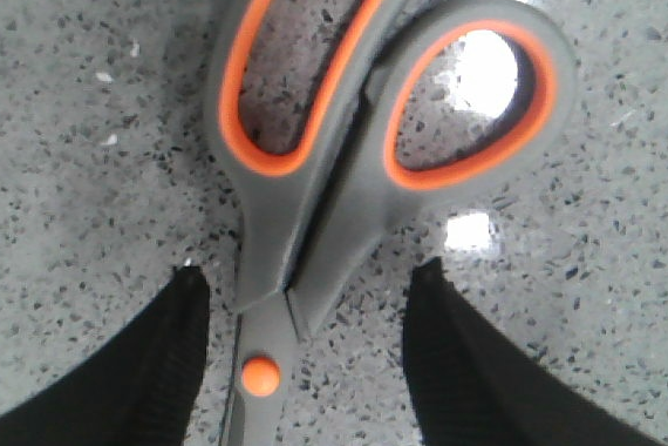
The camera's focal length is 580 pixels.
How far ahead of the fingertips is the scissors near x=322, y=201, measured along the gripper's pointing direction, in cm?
3
